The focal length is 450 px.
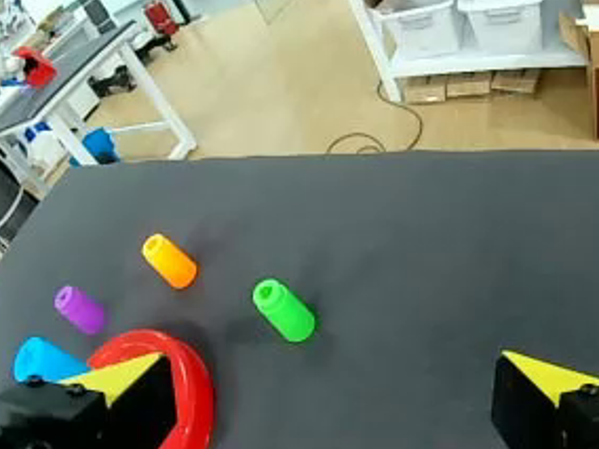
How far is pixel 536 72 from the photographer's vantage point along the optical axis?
1438 mm

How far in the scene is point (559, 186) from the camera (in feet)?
1.040

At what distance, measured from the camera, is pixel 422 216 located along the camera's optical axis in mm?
366

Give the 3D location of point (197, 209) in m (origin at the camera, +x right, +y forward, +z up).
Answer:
(-0.122, 0.523, 0.017)

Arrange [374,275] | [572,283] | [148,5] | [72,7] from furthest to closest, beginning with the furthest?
[148,5] → [72,7] → [374,275] → [572,283]

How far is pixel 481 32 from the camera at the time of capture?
139.2 cm

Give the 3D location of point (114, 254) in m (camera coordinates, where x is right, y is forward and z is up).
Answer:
(-0.242, 0.549, -0.040)

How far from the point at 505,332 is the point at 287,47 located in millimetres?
2707

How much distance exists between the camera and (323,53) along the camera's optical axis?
94.68 inches

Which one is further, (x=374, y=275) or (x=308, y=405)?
(x=374, y=275)

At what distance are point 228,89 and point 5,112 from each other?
1.360 meters

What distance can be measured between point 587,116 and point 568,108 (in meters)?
0.086

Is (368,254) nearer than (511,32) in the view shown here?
Yes

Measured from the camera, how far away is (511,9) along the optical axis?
1260 mm

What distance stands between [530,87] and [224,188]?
1365 millimetres

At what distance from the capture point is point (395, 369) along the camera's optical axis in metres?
0.292

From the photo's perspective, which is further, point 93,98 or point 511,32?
point 93,98

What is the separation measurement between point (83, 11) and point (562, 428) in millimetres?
4456

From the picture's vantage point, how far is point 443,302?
307 mm

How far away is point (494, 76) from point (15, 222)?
90.01 inches

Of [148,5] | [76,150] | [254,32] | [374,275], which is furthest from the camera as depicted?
[148,5]

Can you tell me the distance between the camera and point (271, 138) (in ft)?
6.730

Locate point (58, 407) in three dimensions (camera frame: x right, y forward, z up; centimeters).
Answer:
(-4.5, 6.9, -3.4)
